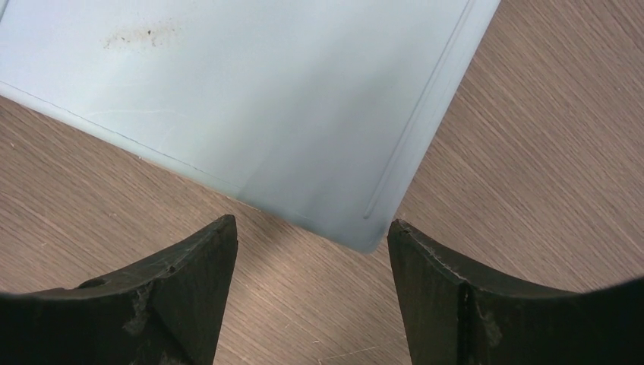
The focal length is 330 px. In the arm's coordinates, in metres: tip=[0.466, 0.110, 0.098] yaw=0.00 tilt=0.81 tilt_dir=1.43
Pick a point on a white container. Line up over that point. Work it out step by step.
White container: at (280, 98)
Spot straight below the gripper: (311, 225)
Error right in the picture ≈ -0.013 m
Error up in the picture ≈ 0.057 m
Picture right, in the arm's axes = (cos(yaw), sin(yaw)) = (cos(0.00), sin(0.00)) = (1.000, 0.000)
Picture up, in the arm's axes = (-sin(yaw), cos(yaw)) = (0.000, 1.000)
Move = error right · picture right + error up · picture up = -0.013 · (1.000, 0.000) + 0.057 · (0.000, 1.000) = (-0.013, 0.057) m
New position = tip + move = (0.466, 0.110) + (-0.013, 0.057) = (0.453, 0.167) m
Length of the move = √((-0.013)² + 0.057²) = 0.058 m
Lined up before moving (within 0.02 m)? 0.058 ≥ 0.02, so no
